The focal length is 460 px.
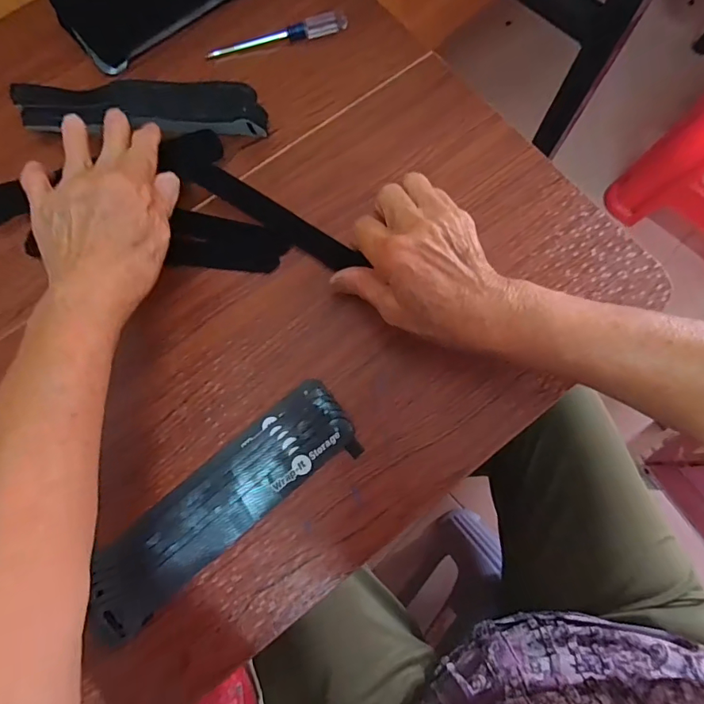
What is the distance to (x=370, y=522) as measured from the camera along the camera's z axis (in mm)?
301

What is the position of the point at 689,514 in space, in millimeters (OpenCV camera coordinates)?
(429, 206, 592)

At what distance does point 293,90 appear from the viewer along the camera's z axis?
1.295 ft

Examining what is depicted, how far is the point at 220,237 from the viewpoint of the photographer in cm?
35.1

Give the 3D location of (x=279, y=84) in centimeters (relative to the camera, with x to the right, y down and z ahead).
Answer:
(-6.4, -23.4, 39.4)

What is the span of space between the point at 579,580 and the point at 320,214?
37.7cm

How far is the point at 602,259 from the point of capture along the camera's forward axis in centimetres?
34.6

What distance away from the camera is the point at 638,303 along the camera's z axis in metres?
0.336

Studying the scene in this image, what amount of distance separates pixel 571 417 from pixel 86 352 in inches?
14.98

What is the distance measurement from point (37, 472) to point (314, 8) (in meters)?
0.436

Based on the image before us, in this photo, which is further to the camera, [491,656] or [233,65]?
[233,65]

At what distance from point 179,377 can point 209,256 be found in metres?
0.097

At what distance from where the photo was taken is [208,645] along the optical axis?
0.284 meters

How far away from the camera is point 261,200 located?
1.169 ft

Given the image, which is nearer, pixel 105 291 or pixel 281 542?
pixel 105 291

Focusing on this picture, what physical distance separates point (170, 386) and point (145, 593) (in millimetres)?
134

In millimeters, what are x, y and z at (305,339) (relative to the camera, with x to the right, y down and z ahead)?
(-35, -9, 339)

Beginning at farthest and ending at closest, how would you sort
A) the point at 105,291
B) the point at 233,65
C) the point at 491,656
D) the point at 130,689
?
the point at 233,65 > the point at 491,656 > the point at 130,689 > the point at 105,291

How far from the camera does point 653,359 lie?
0.252 m

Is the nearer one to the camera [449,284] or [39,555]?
[39,555]

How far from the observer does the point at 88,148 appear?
31.1cm

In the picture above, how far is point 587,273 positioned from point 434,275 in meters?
0.146

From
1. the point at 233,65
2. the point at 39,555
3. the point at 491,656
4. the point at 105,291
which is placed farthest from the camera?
the point at 233,65
